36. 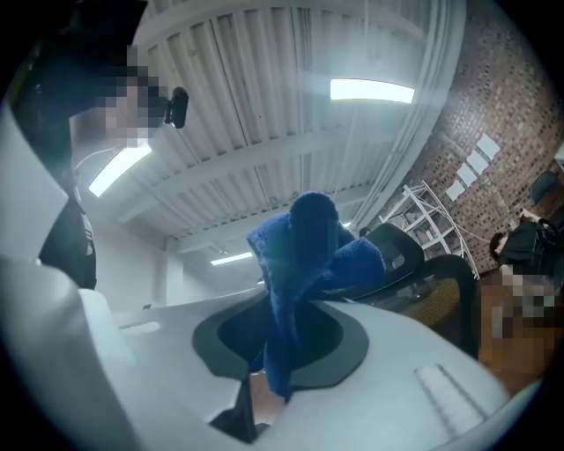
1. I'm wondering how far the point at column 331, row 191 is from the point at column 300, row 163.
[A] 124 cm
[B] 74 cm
[A]
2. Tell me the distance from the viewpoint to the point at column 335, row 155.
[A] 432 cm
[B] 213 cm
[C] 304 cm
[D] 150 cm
[B]
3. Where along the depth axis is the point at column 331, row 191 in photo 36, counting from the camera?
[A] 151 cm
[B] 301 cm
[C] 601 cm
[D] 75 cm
[B]
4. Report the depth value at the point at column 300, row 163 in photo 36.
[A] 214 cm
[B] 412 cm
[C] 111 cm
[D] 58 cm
[A]
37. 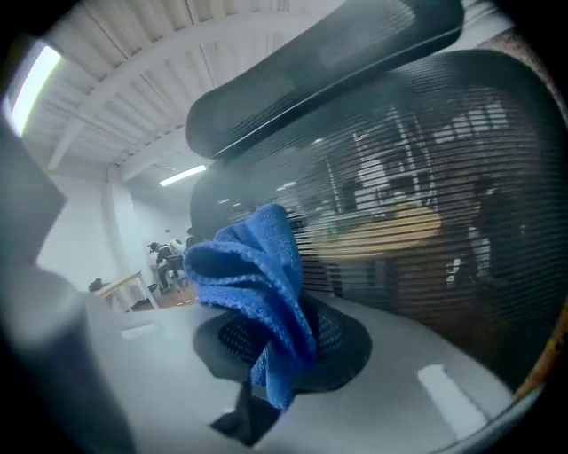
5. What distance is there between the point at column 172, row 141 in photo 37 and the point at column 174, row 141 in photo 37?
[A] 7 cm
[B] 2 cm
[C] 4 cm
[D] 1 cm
[C]
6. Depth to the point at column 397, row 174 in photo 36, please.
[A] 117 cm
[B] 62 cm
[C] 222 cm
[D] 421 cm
[C]
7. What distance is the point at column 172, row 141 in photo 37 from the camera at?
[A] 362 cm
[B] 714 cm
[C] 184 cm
[C]
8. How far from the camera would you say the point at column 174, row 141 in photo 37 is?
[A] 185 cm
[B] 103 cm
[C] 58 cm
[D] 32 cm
[A]
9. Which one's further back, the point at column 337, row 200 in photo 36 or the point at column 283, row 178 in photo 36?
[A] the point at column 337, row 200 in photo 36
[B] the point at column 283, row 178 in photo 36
[A]
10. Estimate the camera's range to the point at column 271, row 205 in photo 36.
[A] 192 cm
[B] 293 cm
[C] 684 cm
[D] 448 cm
[B]
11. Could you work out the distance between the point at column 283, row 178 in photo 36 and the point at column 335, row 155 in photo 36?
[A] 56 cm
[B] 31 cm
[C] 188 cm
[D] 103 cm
[D]
